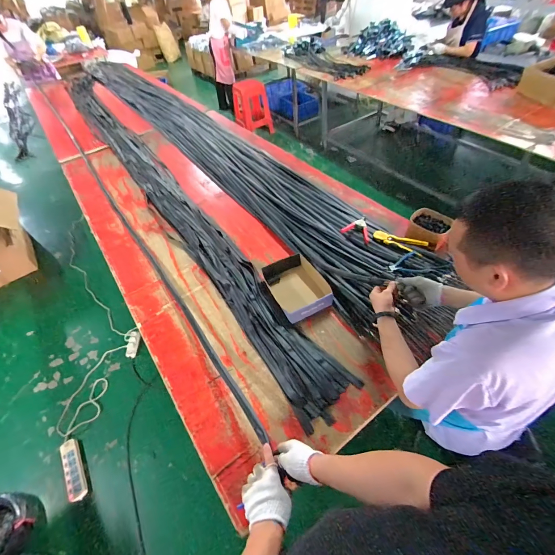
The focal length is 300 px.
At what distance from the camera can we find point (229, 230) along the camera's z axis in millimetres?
1543

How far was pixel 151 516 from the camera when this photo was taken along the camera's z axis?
4.384 ft

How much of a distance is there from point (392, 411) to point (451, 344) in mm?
467

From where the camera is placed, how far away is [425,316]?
0.904m

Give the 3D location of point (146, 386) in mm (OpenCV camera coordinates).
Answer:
(-764, 638, 1736)

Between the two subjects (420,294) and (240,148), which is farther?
(240,148)

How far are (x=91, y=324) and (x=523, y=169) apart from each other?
3.176 metres

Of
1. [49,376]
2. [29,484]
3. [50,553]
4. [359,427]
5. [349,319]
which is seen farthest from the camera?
[49,376]

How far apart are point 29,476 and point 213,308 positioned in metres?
1.388

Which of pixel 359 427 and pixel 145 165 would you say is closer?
pixel 359 427

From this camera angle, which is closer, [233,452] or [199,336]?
[233,452]

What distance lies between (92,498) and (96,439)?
0.869 ft

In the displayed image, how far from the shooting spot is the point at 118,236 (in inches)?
58.50

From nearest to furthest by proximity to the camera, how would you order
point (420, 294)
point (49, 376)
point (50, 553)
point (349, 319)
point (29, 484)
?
point (420, 294) < point (349, 319) < point (50, 553) < point (29, 484) < point (49, 376)

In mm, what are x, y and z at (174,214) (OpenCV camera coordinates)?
(-540, -331, 1565)

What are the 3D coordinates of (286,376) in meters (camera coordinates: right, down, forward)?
(0.028, 0.304, 0.917)

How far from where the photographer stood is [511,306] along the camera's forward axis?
1.809ft

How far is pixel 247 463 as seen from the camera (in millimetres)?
795

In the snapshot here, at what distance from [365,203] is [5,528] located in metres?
2.237

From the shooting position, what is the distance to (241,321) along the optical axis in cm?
107.5

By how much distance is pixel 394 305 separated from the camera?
96.4 cm

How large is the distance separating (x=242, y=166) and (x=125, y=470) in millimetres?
1723

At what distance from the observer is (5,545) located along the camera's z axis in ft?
4.235
